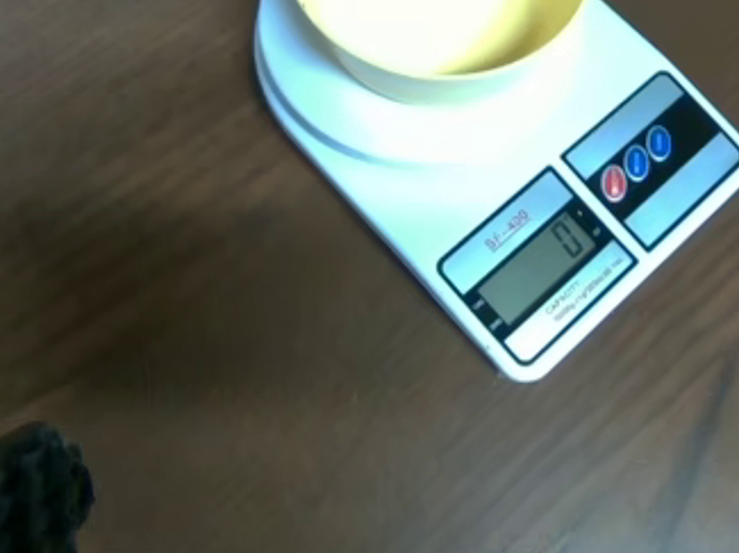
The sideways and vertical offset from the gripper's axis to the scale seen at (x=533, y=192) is 4 centimeters to the right and 6 centimeters down.
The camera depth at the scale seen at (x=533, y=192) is 31 centimeters.
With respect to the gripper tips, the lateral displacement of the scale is 4 centimeters to the right.
